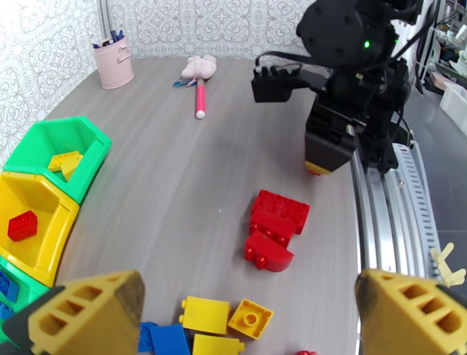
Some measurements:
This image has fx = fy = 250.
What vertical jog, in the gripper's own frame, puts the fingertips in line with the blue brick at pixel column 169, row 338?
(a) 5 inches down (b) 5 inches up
(a)
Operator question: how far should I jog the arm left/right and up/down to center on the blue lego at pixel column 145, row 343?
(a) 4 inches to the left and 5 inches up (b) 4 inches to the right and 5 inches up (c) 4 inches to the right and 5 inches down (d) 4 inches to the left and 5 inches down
(d)
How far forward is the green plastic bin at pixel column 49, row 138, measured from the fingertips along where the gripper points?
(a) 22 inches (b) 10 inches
(b)
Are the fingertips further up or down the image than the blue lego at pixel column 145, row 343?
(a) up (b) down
(a)
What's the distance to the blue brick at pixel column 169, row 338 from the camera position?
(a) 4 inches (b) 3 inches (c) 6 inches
(c)
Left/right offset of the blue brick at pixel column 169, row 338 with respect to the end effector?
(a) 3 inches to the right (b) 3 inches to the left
(b)
